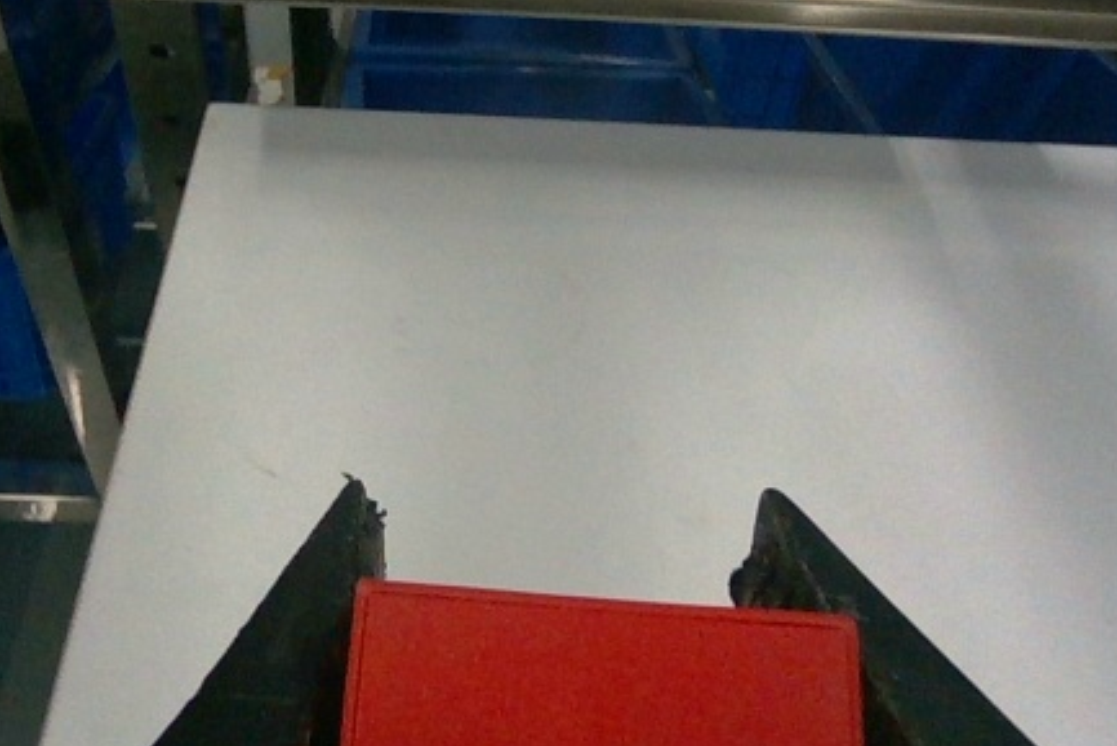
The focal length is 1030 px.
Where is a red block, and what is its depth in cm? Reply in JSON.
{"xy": [532, 742], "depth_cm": 6.5}
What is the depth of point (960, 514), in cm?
37.7
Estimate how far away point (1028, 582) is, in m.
0.360
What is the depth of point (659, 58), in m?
1.103
